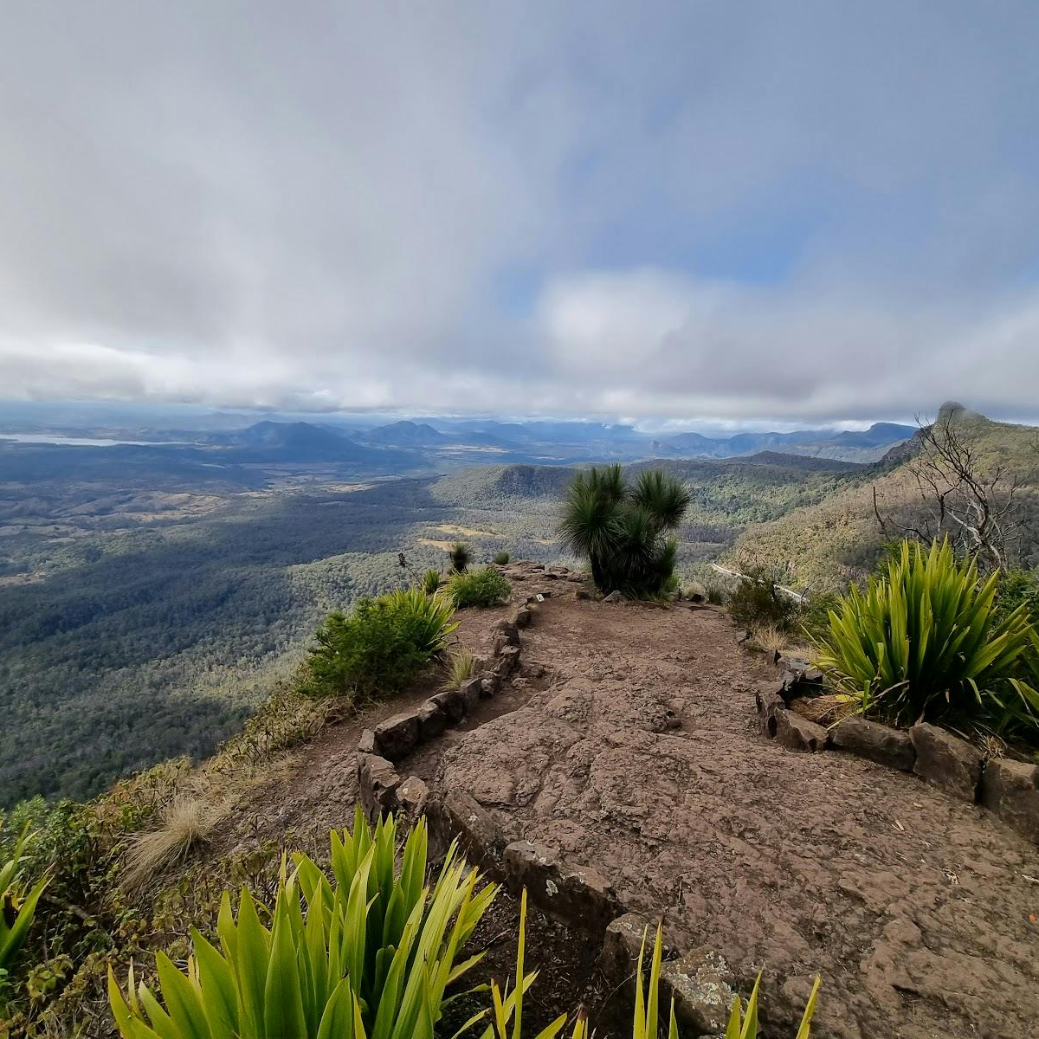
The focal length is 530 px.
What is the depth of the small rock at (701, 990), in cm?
197.7
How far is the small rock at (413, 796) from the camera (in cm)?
348.0
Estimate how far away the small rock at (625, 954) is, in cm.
222.1
